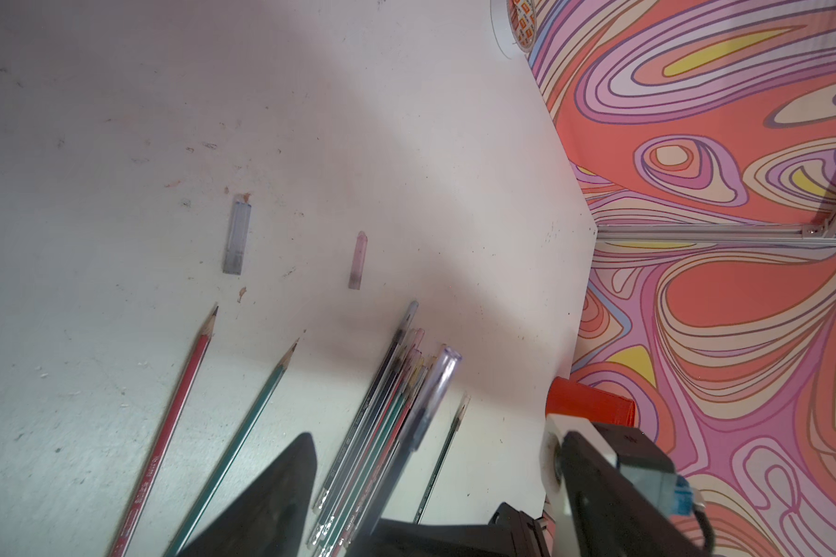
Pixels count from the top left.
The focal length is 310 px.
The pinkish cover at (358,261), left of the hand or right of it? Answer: Left for the pinkish cover at (358,261).
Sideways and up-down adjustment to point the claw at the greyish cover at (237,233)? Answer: That's 138 millimeters to the left and 14 millimeters up.
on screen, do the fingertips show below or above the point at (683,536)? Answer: In the image, the fingertips are above the point at (683,536).
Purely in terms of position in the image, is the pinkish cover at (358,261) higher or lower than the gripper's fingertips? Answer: In the image, the pinkish cover at (358,261) appears higher than the gripper's fingertips.
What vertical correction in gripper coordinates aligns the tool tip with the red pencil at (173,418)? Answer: In the gripper frame, the vertical correction needed to align with the red pencil at (173,418) is 75 millimeters down.
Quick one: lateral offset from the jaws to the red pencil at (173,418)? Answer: Maybe 166 millimeters to the left.
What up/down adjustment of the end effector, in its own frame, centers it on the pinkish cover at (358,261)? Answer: The up/down offset of the pinkish cover at (358,261) from the tool axis, in the tool frame, is 34 millimeters down.
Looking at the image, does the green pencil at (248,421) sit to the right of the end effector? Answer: no
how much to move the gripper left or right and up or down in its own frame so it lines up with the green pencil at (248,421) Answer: To center the green pencil at (248,421) on the tool axis, the gripper moves 139 millimeters to the left and 106 millimeters down.
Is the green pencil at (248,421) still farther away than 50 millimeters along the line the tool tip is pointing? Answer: yes
